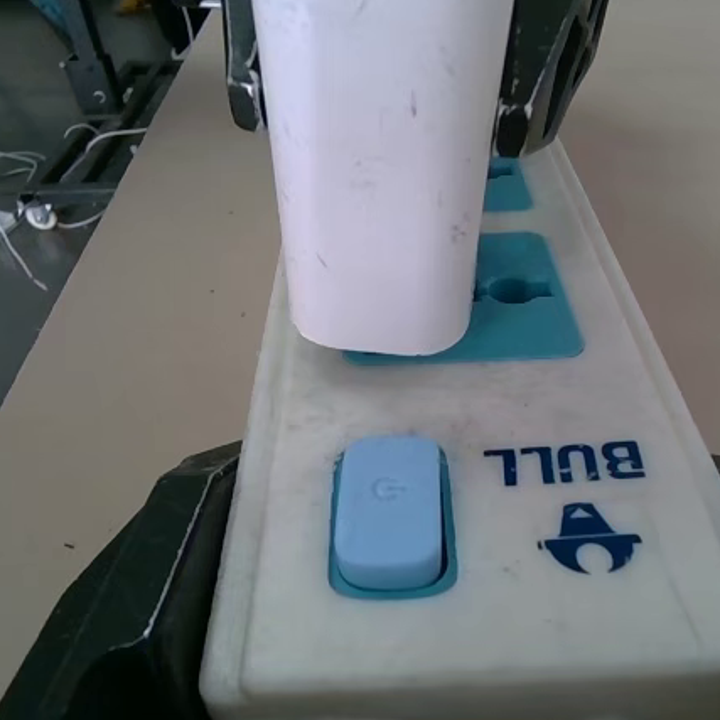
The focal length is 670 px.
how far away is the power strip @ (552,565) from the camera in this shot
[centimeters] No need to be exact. That's 7 centimeters.
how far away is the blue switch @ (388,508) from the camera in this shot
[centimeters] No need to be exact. That's 7 centimeters.
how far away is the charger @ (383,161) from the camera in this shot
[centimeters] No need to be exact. That's 7 centimeters.
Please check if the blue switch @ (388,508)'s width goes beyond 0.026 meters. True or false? false
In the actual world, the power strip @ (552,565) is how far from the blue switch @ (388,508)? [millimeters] Roughly 18 millimeters.
